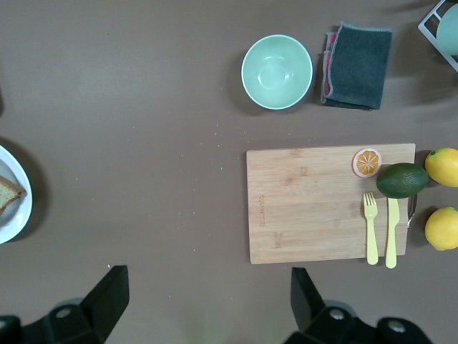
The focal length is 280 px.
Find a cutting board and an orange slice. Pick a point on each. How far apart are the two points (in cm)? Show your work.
Cutting board: at (305, 211), depth ≈ 55.3 cm
Orange slice: at (366, 163), depth ≈ 53.1 cm
Offset in the image plane ≈ 14.7 cm
Depth offset = 55.3 - 53.1 = 2.2 cm
Straight-line distance = sqrt(offset in the image plane^2 + depth offset^2) = sqrt(14.7^2 + 2.2^2) = 14.9 cm
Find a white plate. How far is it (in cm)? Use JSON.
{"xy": [15, 216], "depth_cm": 54.0}
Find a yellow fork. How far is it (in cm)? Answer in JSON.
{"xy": [371, 211], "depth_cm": 54.4}
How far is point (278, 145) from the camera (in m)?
0.539
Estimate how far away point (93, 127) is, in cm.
52.8
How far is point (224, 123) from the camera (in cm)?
53.0
